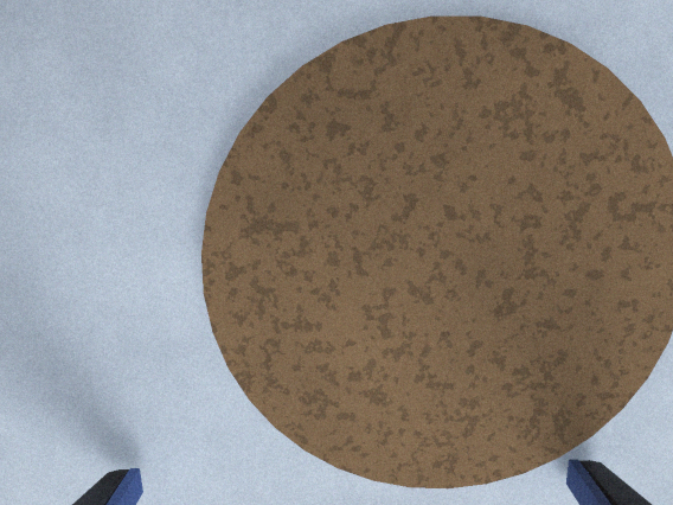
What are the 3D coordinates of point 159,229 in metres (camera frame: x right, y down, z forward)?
(-0.038, -0.005, 0.101)

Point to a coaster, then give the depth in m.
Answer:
(446,251), 0.095 m

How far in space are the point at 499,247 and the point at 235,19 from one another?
0.227 feet

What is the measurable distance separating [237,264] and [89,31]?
54 millimetres

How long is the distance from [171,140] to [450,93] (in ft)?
0.187

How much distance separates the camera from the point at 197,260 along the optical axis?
0.336 feet

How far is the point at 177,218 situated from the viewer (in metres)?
0.101

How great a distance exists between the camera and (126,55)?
0.310ft

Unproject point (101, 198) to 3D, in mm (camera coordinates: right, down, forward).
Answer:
(-50, -11, 101)

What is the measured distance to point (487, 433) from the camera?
10.3 cm

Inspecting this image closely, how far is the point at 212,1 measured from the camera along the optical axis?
3.61 inches

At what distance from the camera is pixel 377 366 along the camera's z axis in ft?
0.332

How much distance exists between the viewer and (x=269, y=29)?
9.2cm

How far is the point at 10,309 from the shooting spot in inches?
4.20
